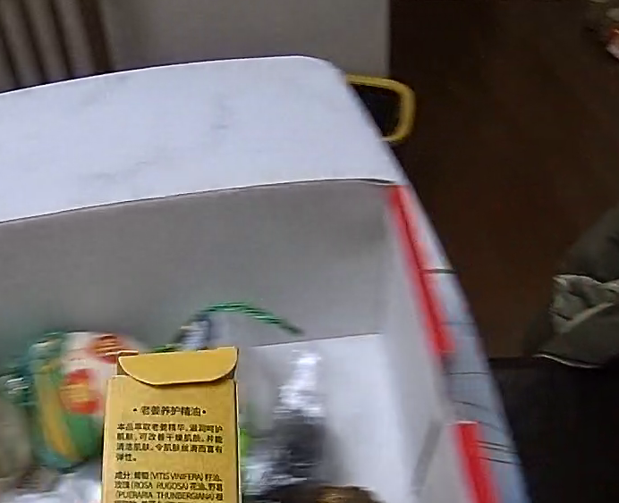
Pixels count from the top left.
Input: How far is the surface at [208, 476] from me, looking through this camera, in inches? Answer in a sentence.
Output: The surface at [208, 476] appears at a camera distance of 4.9 inches.
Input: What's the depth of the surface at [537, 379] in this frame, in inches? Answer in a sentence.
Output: The surface at [537, 379] lies at roughly 28.2 inches from the camera.
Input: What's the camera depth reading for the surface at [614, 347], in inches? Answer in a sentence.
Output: The camera sees the surface at [614, 347] at a depth of 26.2 inches.
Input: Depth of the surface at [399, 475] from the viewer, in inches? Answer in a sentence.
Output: The surface at [399, 475] lies at roughly 12.3 inches from the camera.
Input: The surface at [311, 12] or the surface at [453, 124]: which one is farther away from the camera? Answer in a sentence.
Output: Seen from the camera, of the surface at [311, 12] and the surface at [453, 124] the further one is the surface at [453, 124].
